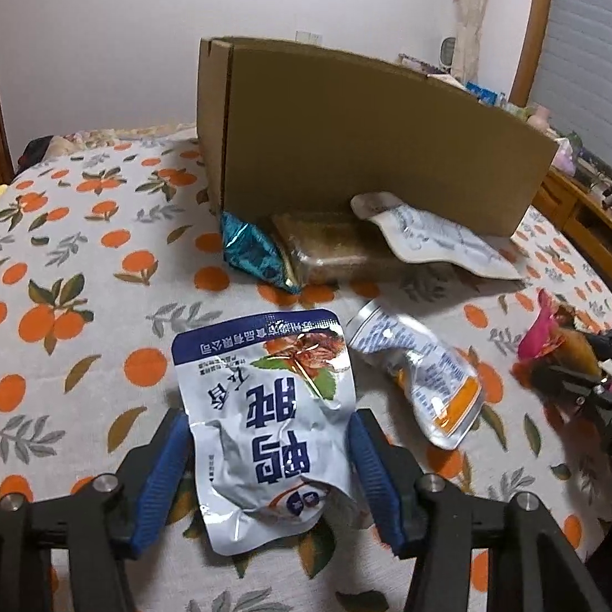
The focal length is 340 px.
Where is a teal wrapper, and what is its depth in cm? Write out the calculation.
Location: (253, 248)
Edges: (250, 275), (267, 235)
Span in pixels = √((267 - 250)² + (275 - 235)²) = 43 px
Real span ≈ 2.4 cm
Distance from the camera = focal length · real span / span in pixels = 340 · 2.4 / 43 = 19.0 cm
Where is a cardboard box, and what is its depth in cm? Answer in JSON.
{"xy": [374, 143], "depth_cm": 18.3}
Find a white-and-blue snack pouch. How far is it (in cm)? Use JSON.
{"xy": [268, 393], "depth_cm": 11.4}
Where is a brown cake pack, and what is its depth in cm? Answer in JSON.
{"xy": [330, 243], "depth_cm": 19.3}
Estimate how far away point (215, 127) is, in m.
0.194
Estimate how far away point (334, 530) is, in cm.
11.0
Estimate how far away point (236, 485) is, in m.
0.098
